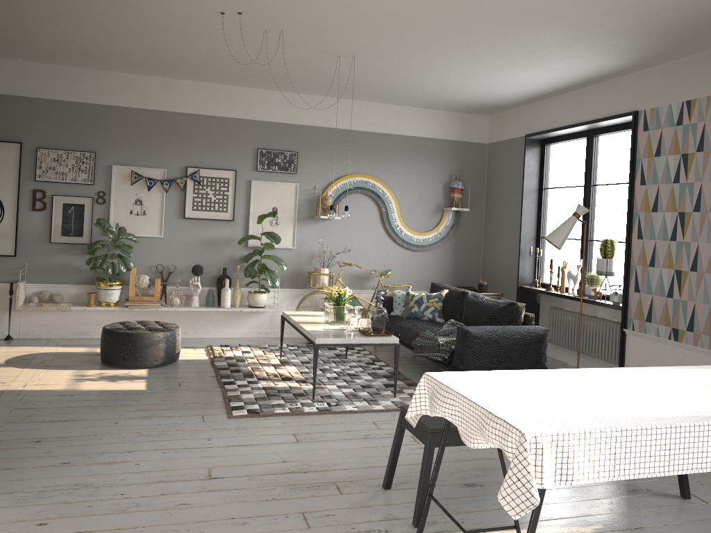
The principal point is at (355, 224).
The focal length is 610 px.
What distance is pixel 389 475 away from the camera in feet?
10.9

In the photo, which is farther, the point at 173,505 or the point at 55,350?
the point at 55,350

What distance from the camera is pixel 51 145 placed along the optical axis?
22.1ft

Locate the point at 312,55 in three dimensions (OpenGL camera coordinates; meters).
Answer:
(-0.41, 1.59, -5.80)

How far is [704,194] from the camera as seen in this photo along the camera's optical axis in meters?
4.96

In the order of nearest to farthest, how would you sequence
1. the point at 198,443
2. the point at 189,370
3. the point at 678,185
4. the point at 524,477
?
the point at 524,477
the point at 198,443
the point at 678,185
the point at 189,370

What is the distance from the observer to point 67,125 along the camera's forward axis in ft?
22.3

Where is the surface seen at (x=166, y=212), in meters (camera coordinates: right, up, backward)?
(-2.18, 0.15, -7.12)

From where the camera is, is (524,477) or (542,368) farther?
(542,368)

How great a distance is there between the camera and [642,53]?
5160mm

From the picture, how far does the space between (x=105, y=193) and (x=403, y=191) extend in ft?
11.8

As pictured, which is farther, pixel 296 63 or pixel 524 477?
pixel 296 63

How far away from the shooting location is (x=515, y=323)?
18.7 ft

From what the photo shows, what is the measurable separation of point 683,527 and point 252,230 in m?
5.38

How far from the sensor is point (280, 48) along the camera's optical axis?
5.62 metres

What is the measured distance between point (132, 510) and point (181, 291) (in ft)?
14.0

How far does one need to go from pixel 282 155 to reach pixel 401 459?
4516 millimetres

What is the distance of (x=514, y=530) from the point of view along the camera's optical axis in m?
2.96

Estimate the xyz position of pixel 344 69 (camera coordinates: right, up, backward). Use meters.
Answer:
(-0.12, 1.58, -6.23)

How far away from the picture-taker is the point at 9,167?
6602 millimetres

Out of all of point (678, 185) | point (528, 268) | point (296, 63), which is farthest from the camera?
point (528, 268)

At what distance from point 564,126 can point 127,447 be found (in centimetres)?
532

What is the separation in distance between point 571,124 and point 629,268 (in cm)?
178
